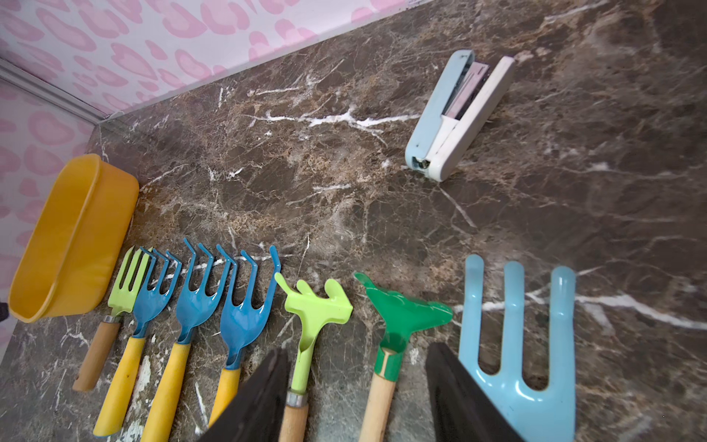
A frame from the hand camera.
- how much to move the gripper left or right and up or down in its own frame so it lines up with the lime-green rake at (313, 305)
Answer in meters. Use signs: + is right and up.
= [-0.040, -0.081]
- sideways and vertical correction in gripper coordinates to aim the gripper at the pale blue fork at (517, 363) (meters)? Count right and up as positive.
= [+0.104, -0.062]
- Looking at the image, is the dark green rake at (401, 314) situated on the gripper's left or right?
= right
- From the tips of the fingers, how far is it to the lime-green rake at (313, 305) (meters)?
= 0.144
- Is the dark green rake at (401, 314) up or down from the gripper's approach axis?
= down
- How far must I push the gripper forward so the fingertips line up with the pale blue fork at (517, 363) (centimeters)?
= 4.5
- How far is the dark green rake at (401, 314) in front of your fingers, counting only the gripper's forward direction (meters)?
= 0.085
